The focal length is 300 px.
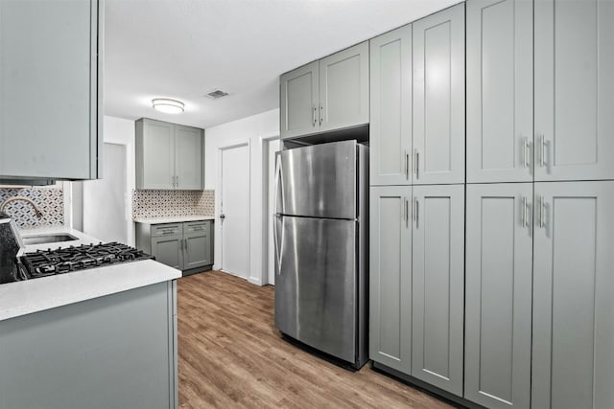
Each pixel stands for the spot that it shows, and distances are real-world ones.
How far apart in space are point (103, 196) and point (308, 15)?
13.2 feet

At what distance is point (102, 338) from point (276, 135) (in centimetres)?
310

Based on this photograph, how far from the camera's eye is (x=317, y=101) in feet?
7.89

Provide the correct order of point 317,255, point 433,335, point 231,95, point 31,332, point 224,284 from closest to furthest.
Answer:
point 31,332
point 433,335
point 317,255
point 231,95
point 224,284

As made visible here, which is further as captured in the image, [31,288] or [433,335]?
[433,335]

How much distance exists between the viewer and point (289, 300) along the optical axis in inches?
99.7

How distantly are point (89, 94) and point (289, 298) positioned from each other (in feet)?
6.43

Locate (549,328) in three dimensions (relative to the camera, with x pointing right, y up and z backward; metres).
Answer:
(1.21, -0.62, -1.51)

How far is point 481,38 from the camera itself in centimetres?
167

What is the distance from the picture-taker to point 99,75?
1.16 metres

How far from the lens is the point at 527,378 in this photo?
5.15ft

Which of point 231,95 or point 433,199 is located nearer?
point 433,199

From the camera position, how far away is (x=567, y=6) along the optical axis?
1.42m

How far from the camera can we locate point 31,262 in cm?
154

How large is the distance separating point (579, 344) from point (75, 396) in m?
2.20

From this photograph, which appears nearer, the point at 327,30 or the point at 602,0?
the point at 602,0

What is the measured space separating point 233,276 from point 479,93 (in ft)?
13.1

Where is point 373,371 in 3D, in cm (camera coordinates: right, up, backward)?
(48, -120, -217)

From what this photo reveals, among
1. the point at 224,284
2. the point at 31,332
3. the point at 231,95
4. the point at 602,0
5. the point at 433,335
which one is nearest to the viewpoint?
the point at 31,332

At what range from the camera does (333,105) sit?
7.56 ft

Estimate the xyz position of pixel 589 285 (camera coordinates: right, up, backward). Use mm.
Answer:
(1320, -381, -1411)

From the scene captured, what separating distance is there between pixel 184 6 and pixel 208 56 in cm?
63

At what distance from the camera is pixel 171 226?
440cm
